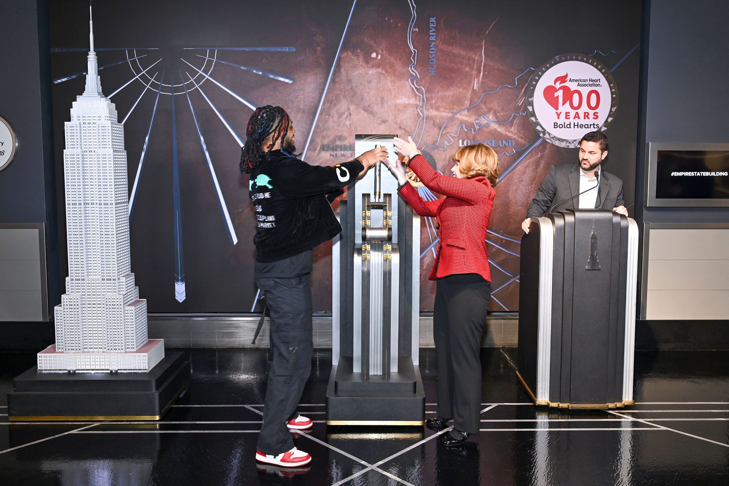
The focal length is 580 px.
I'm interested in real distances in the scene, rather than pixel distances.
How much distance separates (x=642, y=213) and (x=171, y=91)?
4143 millimetres

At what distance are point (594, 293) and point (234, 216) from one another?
2.99 metres

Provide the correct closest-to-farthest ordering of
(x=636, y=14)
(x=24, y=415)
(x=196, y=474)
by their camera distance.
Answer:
(x=196, y=474), (x=24, y=415), (x=636, y=14)

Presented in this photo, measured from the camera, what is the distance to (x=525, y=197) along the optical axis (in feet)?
16.6

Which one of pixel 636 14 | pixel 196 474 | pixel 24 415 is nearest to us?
pixel 196 474

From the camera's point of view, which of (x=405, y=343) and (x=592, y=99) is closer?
(x=405, y=343)

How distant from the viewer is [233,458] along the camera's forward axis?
3027mm

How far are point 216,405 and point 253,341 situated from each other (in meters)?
0.80

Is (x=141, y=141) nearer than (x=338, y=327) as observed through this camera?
No

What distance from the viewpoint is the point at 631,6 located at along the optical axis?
4.88 meters

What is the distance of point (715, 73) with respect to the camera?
4.82m

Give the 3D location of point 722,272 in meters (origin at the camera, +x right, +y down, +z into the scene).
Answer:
(3.06, 0.26, 4.96)

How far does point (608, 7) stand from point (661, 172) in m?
1.46

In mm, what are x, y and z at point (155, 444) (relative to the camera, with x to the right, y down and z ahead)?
(-1151, 1110, 3197)

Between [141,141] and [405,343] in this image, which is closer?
[405,343]

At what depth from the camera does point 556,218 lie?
359 cm

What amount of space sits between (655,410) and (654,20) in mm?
3151

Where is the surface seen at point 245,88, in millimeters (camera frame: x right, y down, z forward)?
(-1010, -1315, 4922)

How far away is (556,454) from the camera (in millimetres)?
3066

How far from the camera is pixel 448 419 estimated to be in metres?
3.31

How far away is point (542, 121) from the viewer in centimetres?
496

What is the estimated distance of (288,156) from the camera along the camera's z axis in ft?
9.40

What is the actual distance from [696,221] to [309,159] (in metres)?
3.35
